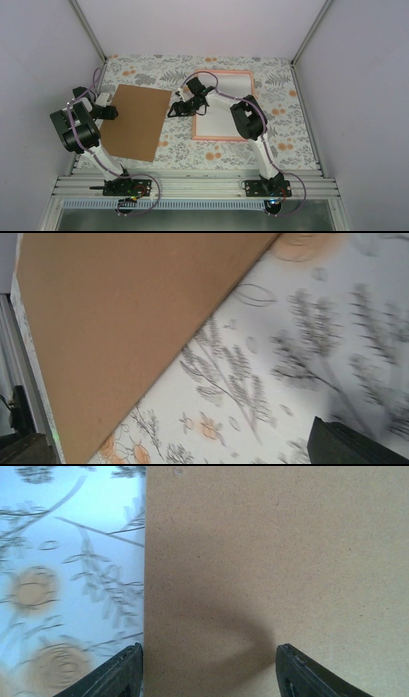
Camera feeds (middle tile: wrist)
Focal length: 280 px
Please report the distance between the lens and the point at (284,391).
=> 113 millimetres.
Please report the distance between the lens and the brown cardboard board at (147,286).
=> 164 millimetres.
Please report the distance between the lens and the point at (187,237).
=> 141 millimetres.
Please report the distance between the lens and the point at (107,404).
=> 216 millimetres.
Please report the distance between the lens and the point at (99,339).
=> 216 millimetres.
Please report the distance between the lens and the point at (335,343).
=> 100 millimetres.
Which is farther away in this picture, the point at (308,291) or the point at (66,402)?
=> The point at (66,402).
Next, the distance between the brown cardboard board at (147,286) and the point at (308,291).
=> 93 millimetres.
